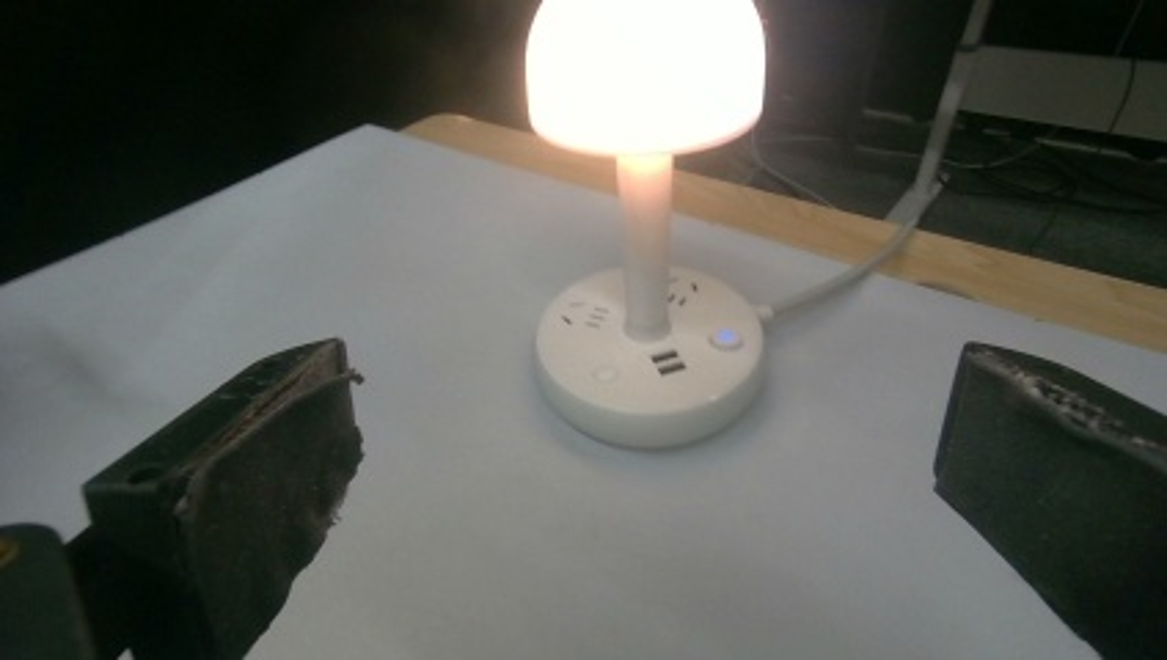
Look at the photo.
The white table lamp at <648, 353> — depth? 29.1 cm
